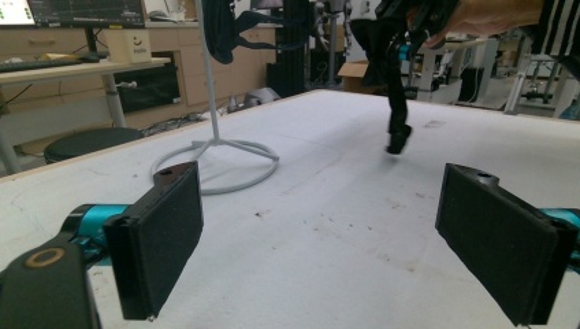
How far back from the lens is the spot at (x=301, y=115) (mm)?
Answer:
I'd estimate 516 mm.
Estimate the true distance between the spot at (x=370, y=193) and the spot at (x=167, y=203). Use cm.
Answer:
I'd say 22.1 cm.
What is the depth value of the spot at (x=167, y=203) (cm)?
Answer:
7.7 cm, roughly.
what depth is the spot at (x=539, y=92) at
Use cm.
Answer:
Looks like 302.2 cm.
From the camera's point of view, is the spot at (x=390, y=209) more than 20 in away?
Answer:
no
